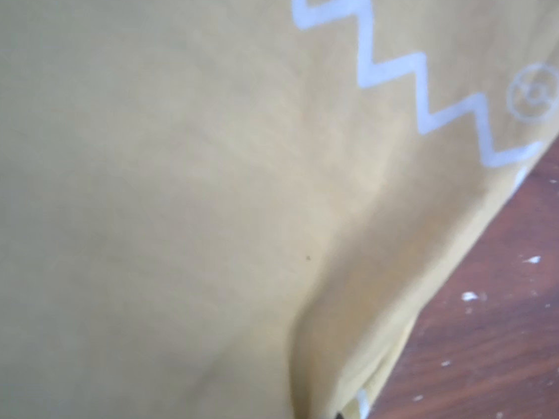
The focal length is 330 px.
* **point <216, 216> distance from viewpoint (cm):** 7.7
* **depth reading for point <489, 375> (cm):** 14.0
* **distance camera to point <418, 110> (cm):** 8.6
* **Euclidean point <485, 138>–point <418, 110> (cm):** 2.4
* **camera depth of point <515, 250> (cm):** 12.8
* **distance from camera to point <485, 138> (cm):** 9.2
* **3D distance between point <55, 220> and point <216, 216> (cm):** 3.1
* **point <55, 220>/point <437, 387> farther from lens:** point <437, 387>
